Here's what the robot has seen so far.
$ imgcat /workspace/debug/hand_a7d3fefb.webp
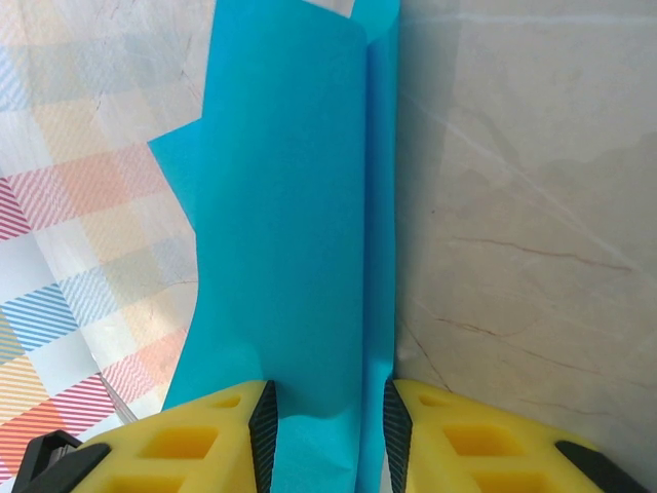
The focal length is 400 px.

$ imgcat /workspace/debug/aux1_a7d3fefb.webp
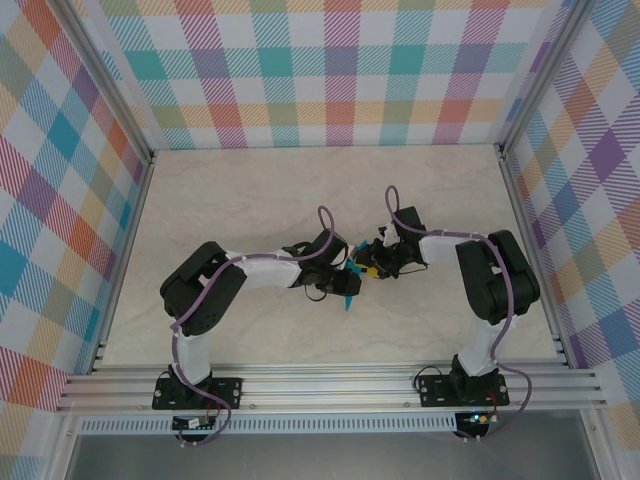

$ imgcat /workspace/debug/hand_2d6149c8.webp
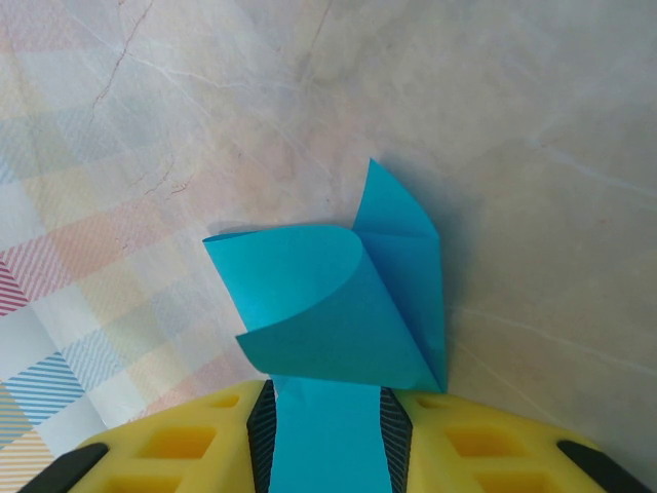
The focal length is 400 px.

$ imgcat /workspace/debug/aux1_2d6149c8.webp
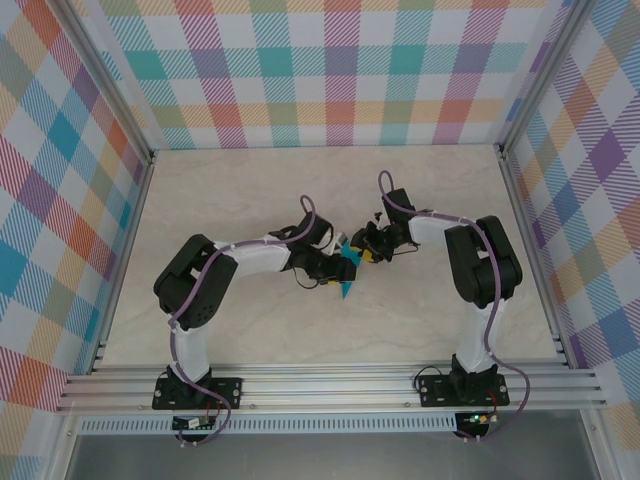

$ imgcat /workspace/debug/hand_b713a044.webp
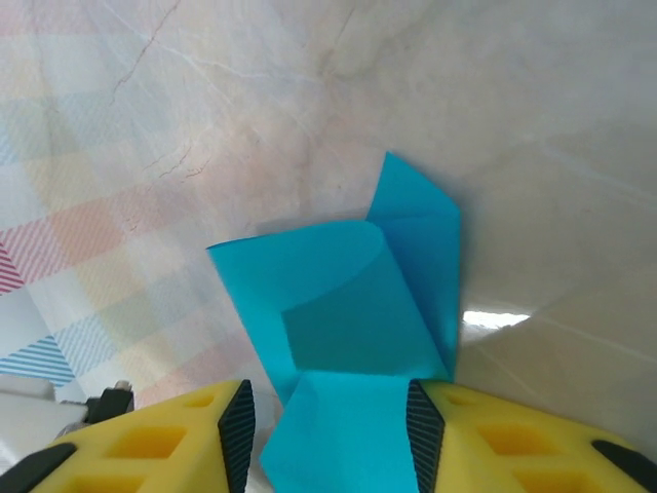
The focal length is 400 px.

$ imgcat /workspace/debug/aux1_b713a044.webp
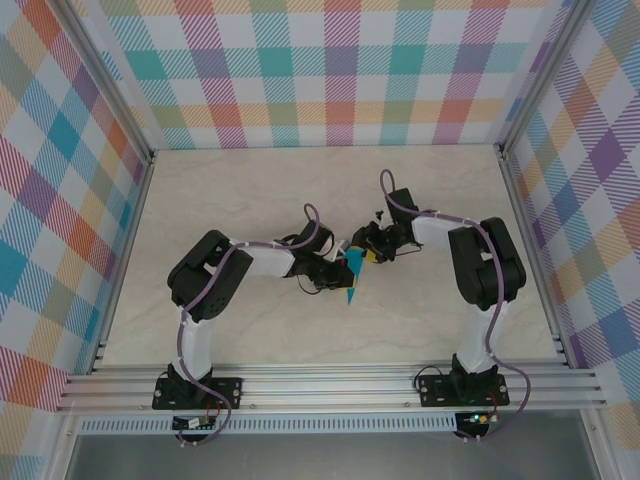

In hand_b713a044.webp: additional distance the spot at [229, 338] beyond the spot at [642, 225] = 10.3 cm
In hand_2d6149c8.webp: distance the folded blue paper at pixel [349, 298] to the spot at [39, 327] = 71.5 cm
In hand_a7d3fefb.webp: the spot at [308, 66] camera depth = 6.3 cm
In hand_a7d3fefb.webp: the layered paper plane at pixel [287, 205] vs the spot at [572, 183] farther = The layered paper plane at pixel [287, 205]
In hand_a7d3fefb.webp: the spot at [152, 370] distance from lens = 31.0 cm
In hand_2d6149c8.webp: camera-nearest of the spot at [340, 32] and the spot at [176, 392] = The spot at [340, 32]
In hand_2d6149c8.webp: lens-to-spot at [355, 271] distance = 7.5 cm
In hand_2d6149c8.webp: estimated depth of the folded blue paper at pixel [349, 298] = 7.6 cm
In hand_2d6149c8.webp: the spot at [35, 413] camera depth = 61.9 cm
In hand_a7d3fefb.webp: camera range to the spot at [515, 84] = 5.1 cm
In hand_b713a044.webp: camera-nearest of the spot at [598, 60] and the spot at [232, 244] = The spot at [598, 60]
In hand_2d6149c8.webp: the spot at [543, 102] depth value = 4.7 cm
